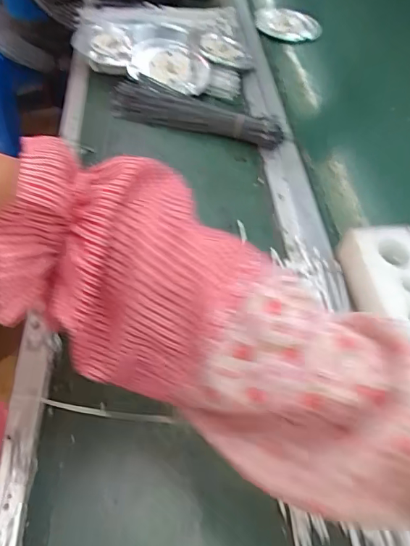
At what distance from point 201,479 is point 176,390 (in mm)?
107

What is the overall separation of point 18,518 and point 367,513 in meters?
0.216

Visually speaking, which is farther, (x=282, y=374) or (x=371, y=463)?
(x=282, y=374)

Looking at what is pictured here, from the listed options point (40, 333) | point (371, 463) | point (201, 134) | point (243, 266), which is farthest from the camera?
point (201, 134)

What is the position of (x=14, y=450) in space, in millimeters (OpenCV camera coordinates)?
(-129, 121, 300)

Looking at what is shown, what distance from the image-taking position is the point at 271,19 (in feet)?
2.329

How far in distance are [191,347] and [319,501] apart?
0.265 feet

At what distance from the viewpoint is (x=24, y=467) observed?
0.971 ft

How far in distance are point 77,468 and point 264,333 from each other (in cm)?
18.3

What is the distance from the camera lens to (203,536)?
0.945 feet

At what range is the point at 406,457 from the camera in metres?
0.164

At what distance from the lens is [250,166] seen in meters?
0.511

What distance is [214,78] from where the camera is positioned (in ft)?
1.932

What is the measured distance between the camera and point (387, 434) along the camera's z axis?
165 mm

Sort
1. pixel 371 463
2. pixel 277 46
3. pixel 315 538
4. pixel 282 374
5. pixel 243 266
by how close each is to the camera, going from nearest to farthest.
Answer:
pixel 371 463, pixel 282 374, pixel 243 266, pixel 315 538, pixel 277 46

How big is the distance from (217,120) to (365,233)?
23.3cm

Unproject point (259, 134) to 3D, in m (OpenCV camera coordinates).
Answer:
(0.064, -0.165, 0.516)

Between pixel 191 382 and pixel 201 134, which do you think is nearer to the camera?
pixel 191 382

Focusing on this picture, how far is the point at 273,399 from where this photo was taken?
0.645 ft

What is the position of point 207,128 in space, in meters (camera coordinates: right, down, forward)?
(0.003, -0.178, 0.534)

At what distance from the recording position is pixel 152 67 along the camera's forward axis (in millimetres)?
572

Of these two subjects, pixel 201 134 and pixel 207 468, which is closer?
pixel 207 468

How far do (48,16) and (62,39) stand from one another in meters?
0.081
